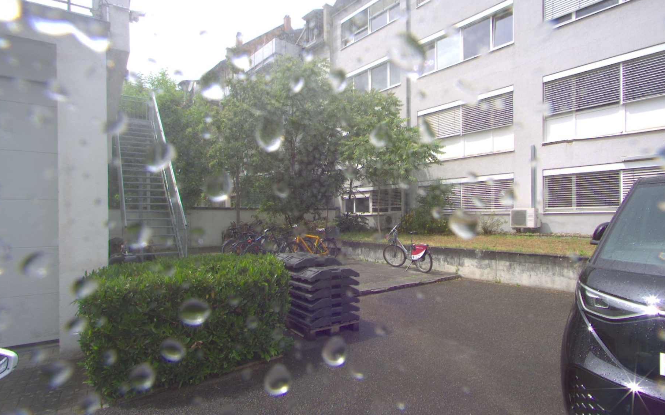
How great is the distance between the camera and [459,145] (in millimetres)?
14877

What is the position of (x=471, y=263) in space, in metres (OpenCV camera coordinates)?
(3.25, 1.26, 8.37)

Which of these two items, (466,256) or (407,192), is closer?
(466,256)

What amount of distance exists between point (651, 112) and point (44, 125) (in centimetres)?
1412

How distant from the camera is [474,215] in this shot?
14.1m

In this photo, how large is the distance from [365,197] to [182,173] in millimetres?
8901

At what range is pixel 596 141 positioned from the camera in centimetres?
1109

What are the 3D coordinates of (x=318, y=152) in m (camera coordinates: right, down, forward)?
(-0.51, -1.96, 13.35)

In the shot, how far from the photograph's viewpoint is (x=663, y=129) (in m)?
9.96

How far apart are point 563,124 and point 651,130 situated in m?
2.29

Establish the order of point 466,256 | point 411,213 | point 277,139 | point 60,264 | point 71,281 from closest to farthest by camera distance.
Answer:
point 71,281
point 60,264
point 466,256
point 277,139
point 411,213

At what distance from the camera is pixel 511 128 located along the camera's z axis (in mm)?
13255

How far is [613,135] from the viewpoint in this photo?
10898 millimetres

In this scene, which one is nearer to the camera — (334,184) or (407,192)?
(334,184)

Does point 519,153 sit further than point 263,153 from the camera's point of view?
No

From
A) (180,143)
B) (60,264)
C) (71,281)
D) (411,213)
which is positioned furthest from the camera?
(180,143)

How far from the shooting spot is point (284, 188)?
16.2 metres

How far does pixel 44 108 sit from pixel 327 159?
31.2ft

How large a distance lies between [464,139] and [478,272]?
26.0 feet

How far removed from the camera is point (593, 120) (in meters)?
11.3

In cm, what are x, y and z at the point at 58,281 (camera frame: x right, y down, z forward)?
(-374, 97, 492)

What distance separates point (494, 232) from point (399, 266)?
495 centimetres

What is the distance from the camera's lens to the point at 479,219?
13.9 m
